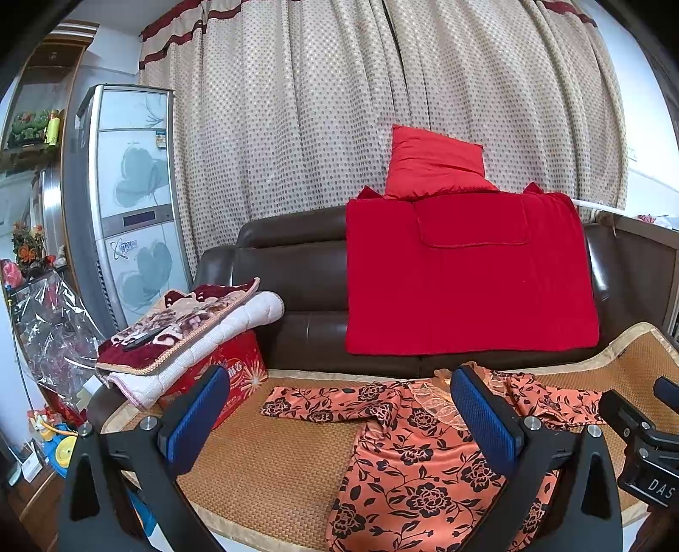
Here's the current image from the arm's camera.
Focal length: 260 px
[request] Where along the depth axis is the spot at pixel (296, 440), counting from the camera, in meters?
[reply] 0.512
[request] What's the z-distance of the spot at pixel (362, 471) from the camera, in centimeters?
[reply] 41.1
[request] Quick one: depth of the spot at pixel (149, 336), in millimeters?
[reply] 519
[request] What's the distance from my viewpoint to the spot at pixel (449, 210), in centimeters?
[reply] 77.9
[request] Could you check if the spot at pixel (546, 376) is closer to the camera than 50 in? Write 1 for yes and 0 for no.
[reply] 1
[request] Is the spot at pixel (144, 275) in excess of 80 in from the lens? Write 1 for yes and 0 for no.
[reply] 0
